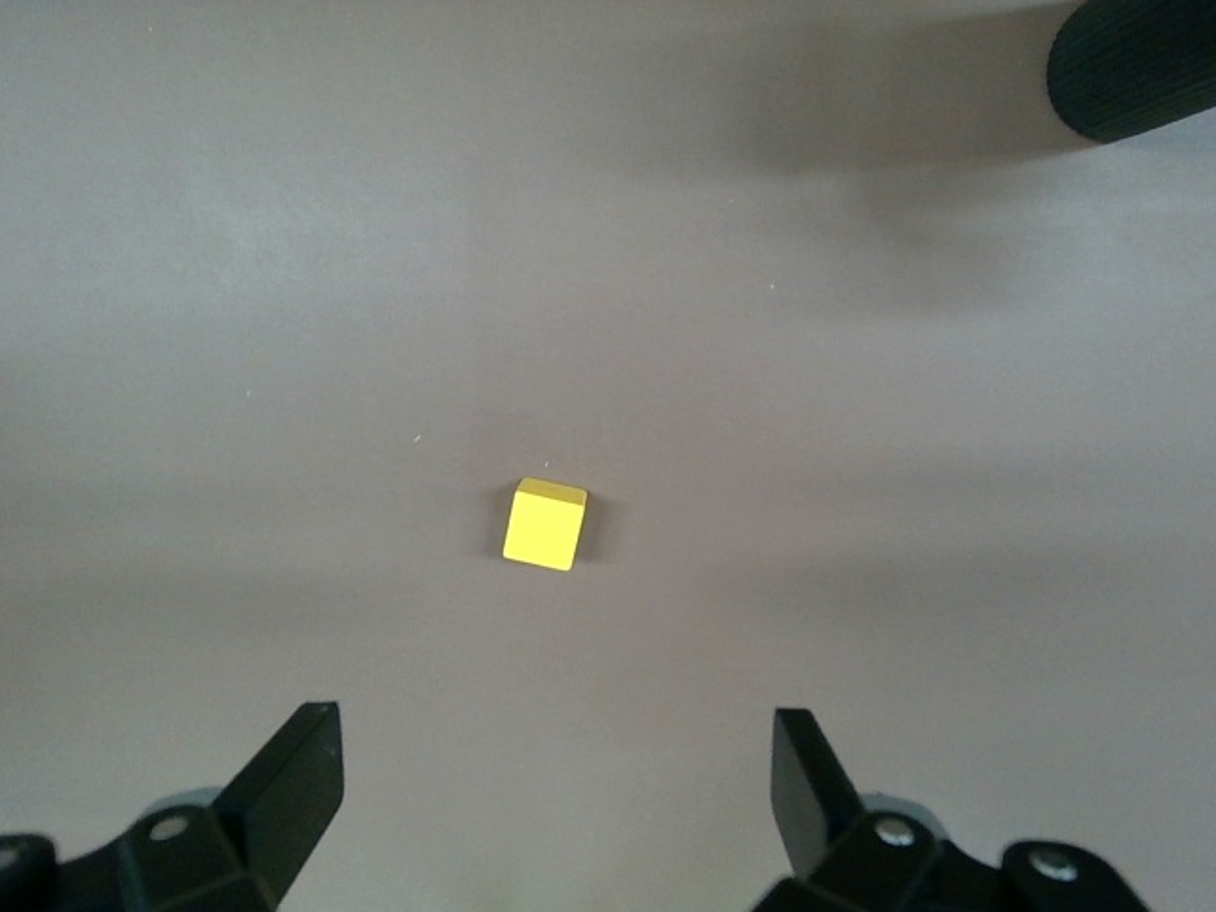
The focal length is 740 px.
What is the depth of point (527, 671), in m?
0.584
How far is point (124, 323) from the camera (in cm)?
54.0
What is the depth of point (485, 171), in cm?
51.5
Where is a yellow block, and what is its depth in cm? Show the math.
Pixel: (542, 527)
Edge pixels: (536, 564), (554, 482)
Apparent size = √((554 - 536)² + (564 - 482)²) = 84 px
Physical size ≈ 6.0 cm
Distance from the camera = focal length · physical size / apparent size = 740 · 6.0 / 84 = 52.9 cm
